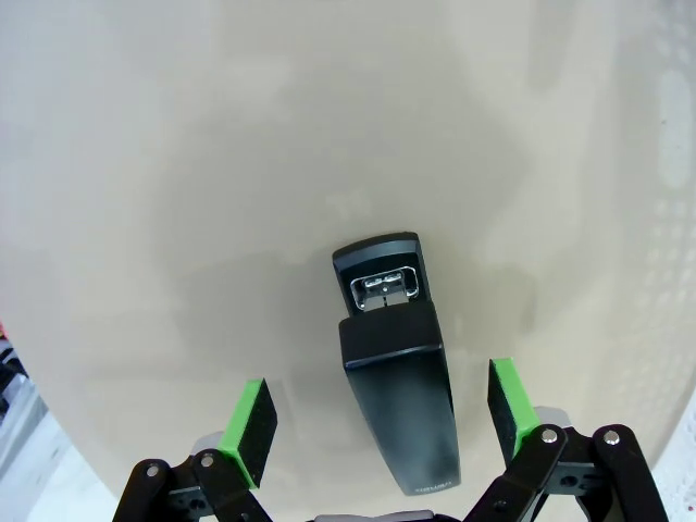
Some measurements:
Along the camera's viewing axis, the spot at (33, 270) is 0.152 m out.
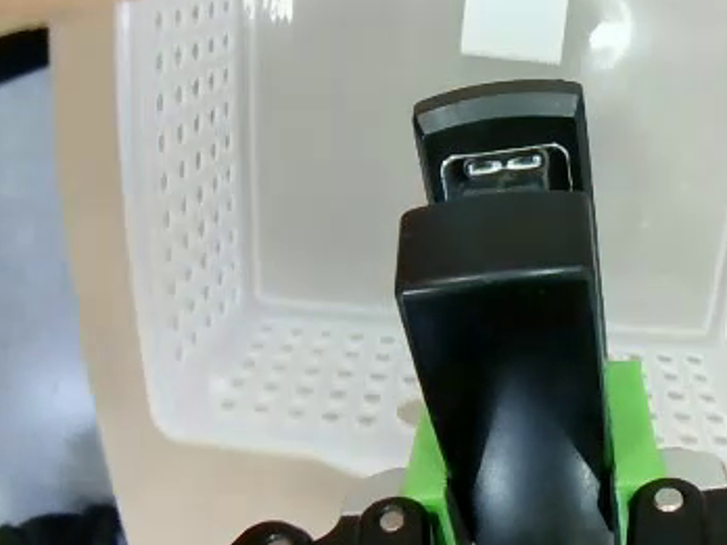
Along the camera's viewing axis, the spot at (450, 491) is 0.120 m out.
